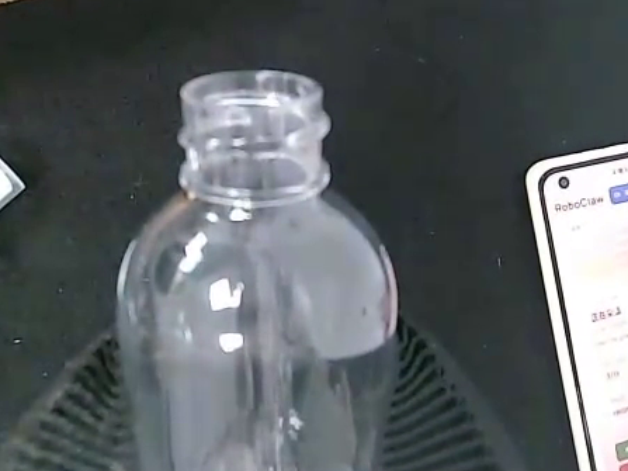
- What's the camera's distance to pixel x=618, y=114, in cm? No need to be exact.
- About 27 cm.
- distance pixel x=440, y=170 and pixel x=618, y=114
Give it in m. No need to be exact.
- ~0.09 m
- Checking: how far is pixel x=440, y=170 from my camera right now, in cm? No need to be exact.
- It's 25 cm away.
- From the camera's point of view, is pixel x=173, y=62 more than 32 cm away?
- no
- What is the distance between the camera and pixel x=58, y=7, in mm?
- It's roughly 221 mm from the lens.
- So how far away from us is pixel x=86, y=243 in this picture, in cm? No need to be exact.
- About 21 cm.
